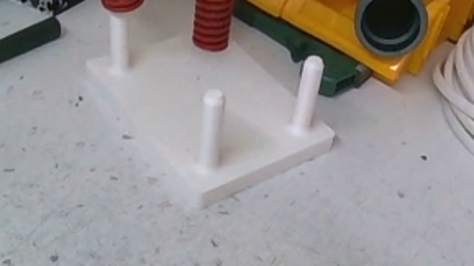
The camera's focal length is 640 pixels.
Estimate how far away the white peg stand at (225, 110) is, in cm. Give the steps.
Real size ≈ 12.9 cm
Opposite edges: (134, 136), (317, 85)
Size in the image = √((317 − 134)² + (136 − 85)²) = 190 px
Distance from the camera = focal length × real size ÷ size in the image = 640 × 12.9 ÷ 190 = 43.5 cm
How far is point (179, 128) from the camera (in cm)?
43.7
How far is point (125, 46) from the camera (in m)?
0.457
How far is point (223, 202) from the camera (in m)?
0.412
